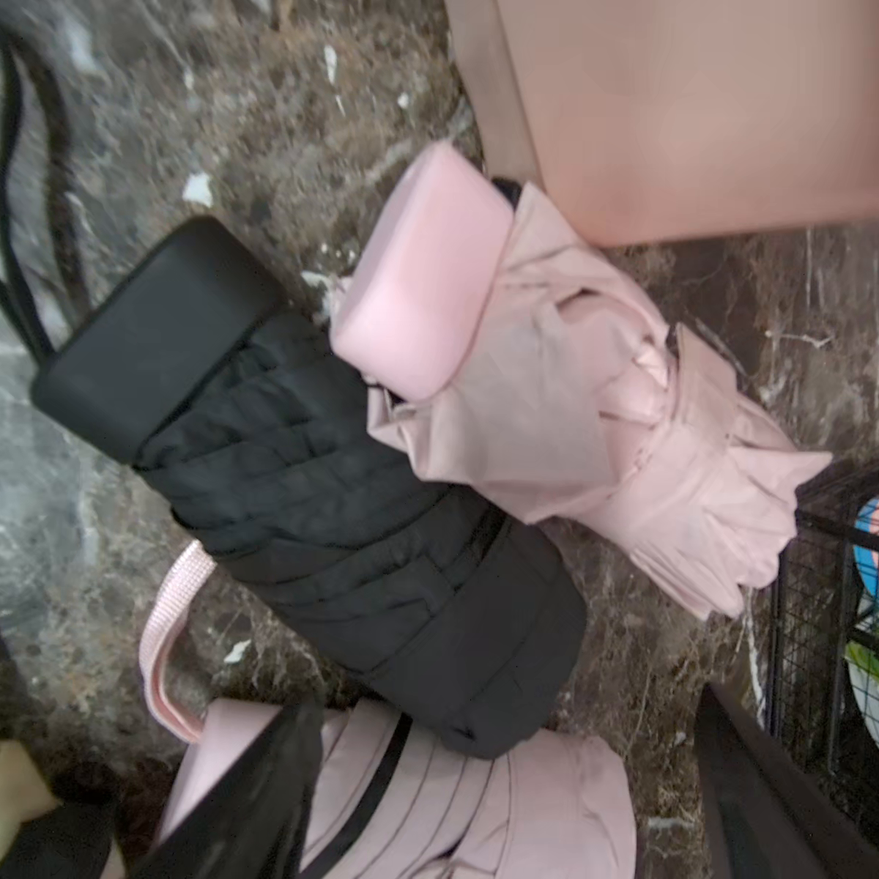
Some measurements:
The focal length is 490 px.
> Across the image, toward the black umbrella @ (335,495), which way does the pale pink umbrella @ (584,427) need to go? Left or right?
left
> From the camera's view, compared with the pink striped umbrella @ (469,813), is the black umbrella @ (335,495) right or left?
left
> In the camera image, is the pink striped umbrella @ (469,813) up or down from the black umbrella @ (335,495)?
down
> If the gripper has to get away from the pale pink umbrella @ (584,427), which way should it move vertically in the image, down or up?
down
